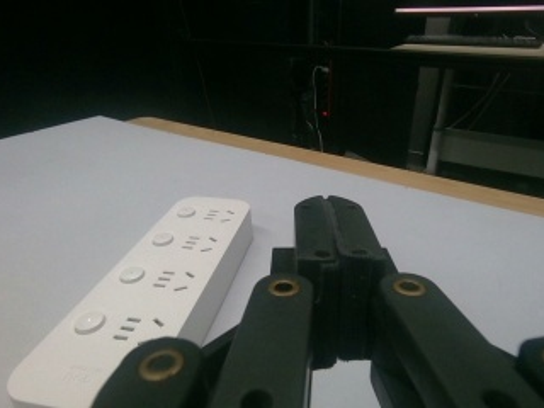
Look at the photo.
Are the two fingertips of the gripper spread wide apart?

No, the two fingertips are closed together.

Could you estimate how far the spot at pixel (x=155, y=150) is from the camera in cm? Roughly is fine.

57 cm

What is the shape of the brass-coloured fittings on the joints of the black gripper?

Circular rings

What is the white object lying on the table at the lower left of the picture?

It is a power strip with four sets of sockets.

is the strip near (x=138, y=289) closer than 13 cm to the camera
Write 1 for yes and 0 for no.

0

